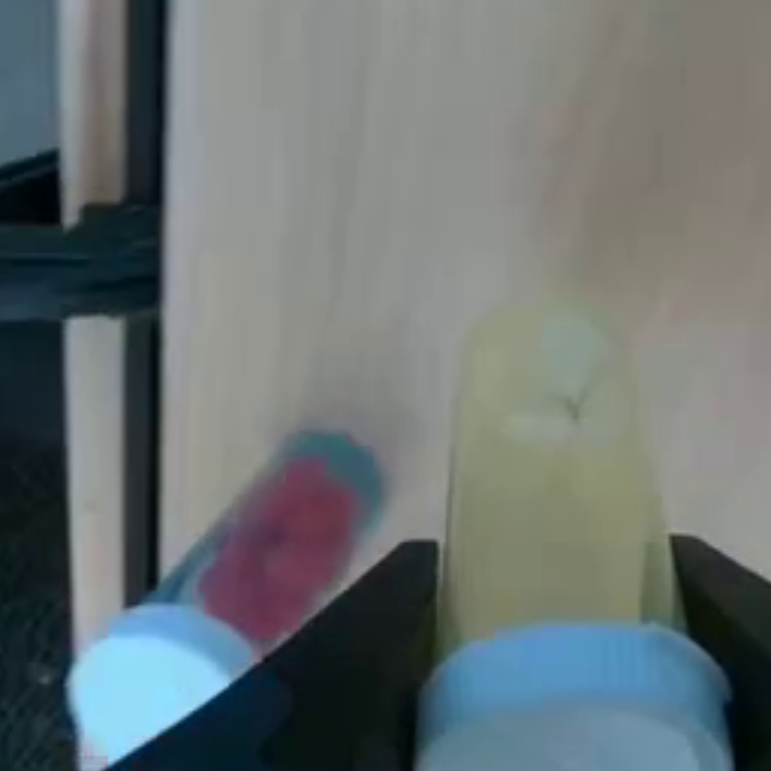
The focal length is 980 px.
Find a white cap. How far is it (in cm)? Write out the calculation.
Pixel: (576, 757)
Endpoints: (420, 743), (727, 743)
Apparent size = 727 - 420 = 307 px
True size ≈ 2.4 cm
Depth = focal length × true size / apparent size = 980 × 2.4 / 307 = 7.7 cm
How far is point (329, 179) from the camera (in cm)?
15.3
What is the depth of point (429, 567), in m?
0.098
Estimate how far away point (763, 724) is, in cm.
7.6
